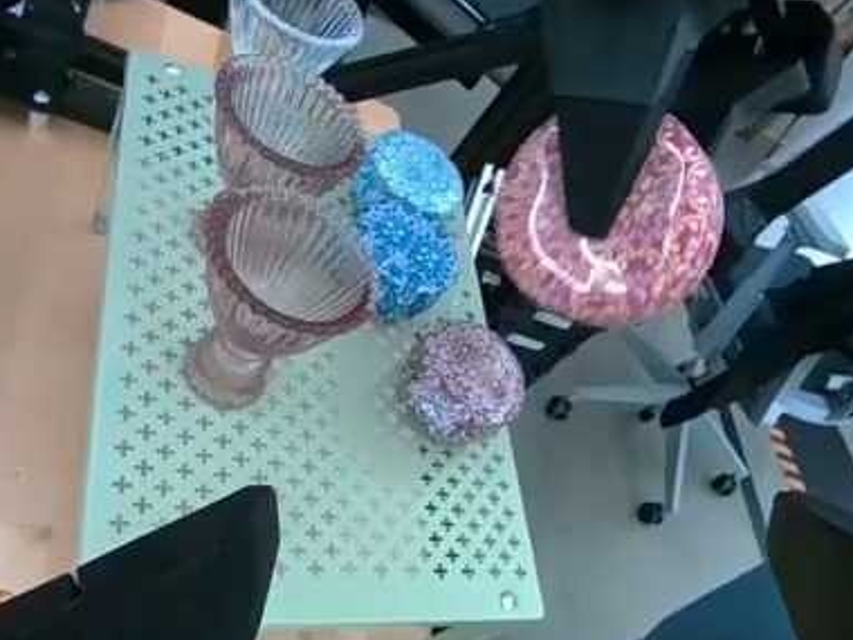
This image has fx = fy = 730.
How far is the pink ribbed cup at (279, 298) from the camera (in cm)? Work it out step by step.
Real size ≈ 5.9 cm
Opposite edges: (209, 294), (370, 305)
Size in pixels = sqrt((370 - 209)^2 + (305 - 294)^2) = 161 px
Distance = focal length * real size / size in pixels = 730 * 5.9 / 161 = 26.8 cm
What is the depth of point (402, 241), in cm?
39.0
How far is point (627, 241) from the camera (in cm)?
19.6
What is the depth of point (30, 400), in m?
0.42
